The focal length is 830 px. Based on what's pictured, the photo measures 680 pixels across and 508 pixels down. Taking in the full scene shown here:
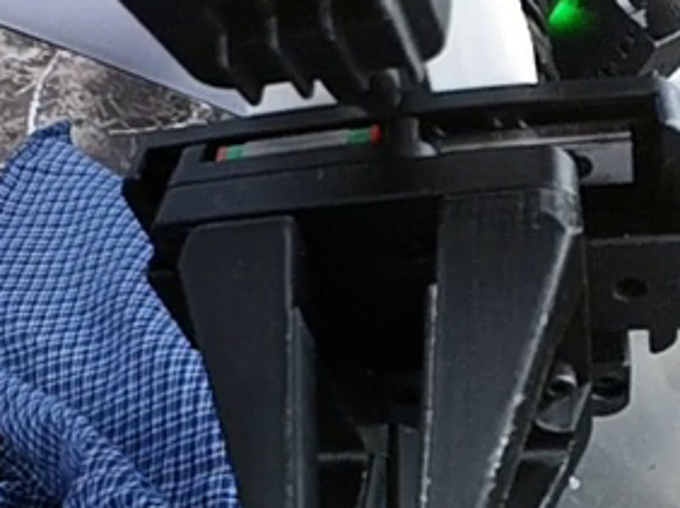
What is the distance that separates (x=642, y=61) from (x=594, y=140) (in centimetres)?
11.1

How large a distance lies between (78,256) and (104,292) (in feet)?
0.084

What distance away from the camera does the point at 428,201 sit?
12.8 centimetres

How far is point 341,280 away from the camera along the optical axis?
14.0 centimetres

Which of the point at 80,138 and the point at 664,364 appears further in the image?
the point at 664,364

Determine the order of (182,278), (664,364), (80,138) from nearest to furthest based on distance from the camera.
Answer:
(182,278) → (80,138) → (664,364)

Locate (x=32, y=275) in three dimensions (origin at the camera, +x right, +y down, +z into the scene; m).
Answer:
(-0.148, 0.008, 0.380)

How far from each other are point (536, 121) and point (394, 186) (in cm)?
3.1

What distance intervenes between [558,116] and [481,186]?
2.5cm

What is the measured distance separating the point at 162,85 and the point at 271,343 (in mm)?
564

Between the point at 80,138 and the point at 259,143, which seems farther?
the point at 80,138

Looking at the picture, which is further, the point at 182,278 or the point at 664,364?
the point at 664,364

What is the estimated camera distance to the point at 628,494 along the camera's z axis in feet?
1.794

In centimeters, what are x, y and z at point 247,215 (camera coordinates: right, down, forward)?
(-1.5, -0.6, 13.6)

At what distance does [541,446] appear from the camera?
0.147m

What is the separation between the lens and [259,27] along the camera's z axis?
0.339ft

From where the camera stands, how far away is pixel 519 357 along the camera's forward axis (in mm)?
113

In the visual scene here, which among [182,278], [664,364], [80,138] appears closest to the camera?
[182,278]

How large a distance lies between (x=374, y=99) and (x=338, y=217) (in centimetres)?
2.1

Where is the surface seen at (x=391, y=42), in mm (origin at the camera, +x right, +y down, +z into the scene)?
(7, -29, 110)

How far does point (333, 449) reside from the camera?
0.124m

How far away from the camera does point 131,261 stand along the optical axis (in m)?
0.390

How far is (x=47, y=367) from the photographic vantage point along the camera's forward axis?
0.357 m
